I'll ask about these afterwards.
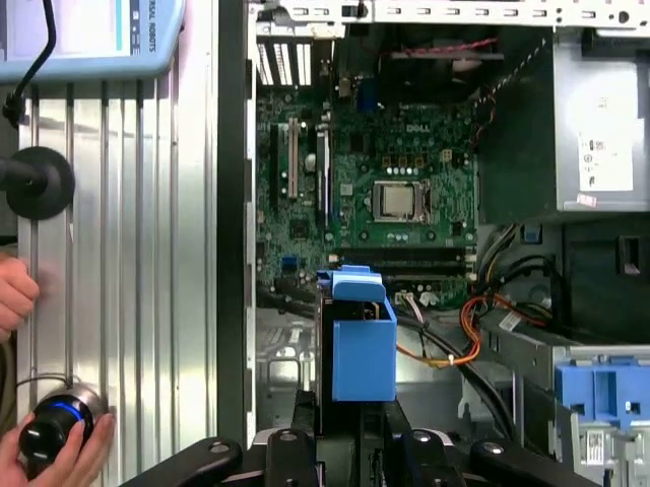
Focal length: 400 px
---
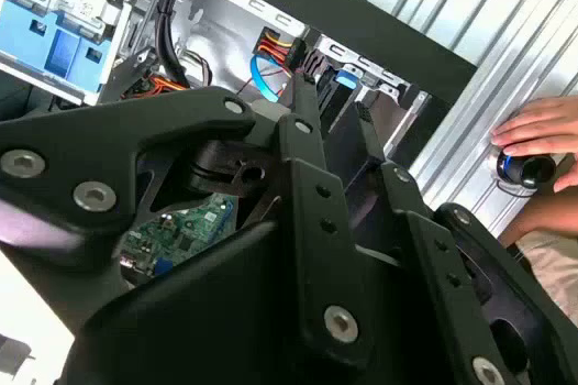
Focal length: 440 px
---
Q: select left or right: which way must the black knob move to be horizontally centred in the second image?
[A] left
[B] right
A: [A] left
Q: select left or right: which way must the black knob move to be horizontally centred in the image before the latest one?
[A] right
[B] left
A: [A] right
